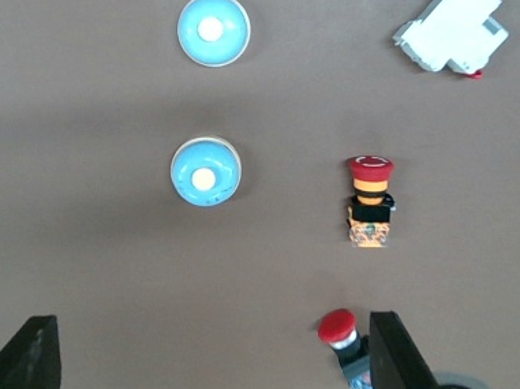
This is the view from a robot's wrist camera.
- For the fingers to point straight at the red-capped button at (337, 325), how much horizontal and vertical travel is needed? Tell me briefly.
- 3.8 inches right and 6.3 inches down.
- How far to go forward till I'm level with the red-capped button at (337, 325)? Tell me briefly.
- Approx. 12.2 inches.
